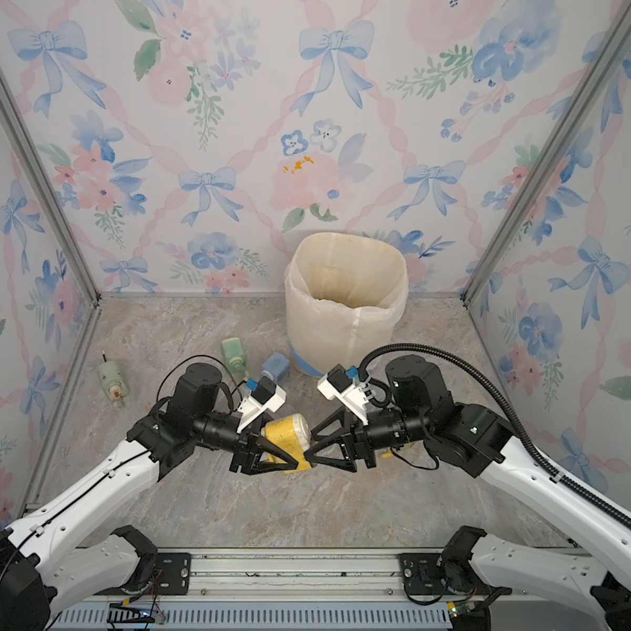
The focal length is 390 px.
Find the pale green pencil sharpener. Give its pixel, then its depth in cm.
(113, 383), 94.3 cm
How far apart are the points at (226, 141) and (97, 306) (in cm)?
65.1
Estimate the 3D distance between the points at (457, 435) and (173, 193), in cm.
84.5
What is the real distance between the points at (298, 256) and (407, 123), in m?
0.376
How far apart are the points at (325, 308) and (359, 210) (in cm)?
39.7
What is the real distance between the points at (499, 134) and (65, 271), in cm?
115.0
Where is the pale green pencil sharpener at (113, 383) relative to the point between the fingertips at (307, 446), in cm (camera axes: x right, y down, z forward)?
-42.7, -6.6, 30.7
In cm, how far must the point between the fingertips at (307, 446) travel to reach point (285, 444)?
4.6
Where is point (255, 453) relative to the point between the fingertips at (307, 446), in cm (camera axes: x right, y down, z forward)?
-8.3, 0.0, -3.7
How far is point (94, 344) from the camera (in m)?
1.130
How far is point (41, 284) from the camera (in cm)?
99.1
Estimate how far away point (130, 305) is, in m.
1.214
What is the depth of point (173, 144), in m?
0.910
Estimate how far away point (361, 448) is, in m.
0.564
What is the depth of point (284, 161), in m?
0.944
